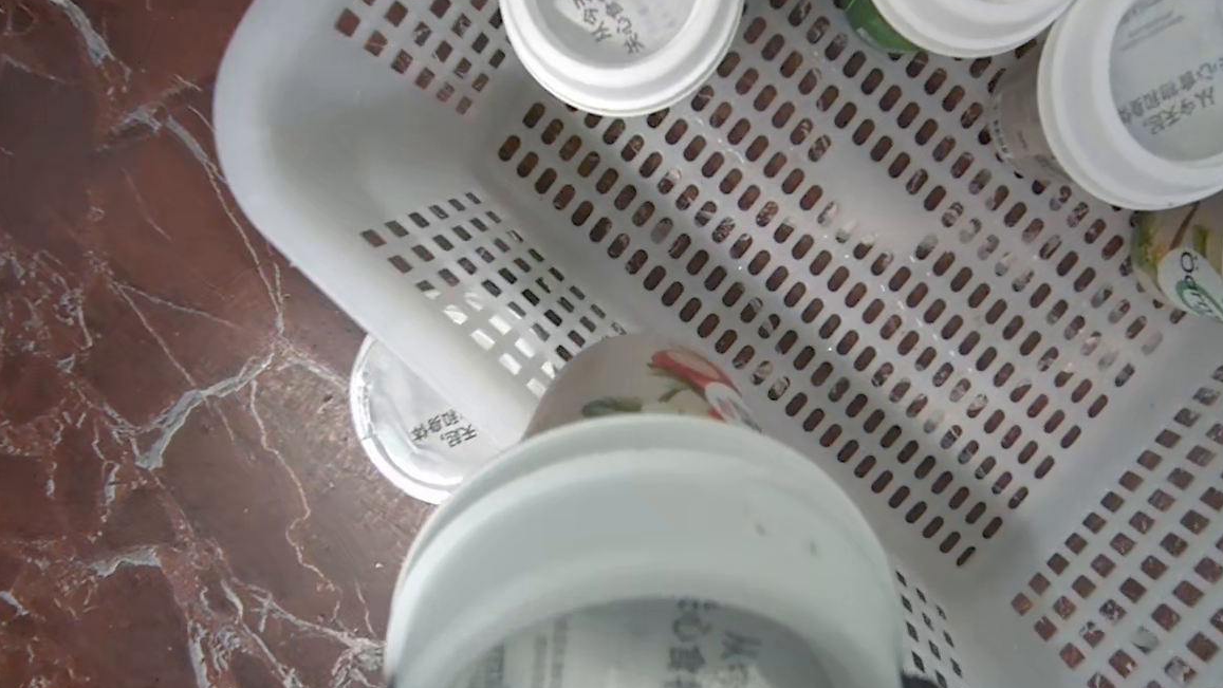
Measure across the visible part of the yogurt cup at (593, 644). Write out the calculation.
Physical size ≈ 6.2 cm
Endpoints: (387, 644), (899, 644)
Apparent size = 899 - 387 = 512 px
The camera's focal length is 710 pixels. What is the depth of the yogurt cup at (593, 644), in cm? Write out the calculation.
Distance = focal length × physical size / apparent size = 710 × 6.2 / 512 = 8.6 cm
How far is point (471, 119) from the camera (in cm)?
27.7
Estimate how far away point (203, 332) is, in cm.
30.2
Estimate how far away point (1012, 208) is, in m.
0.289
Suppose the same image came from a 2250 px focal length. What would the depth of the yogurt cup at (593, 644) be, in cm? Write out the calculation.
Distance = focal length × physical size / apparent size = 2250 × 6.2 / 512 = 27.2 cm
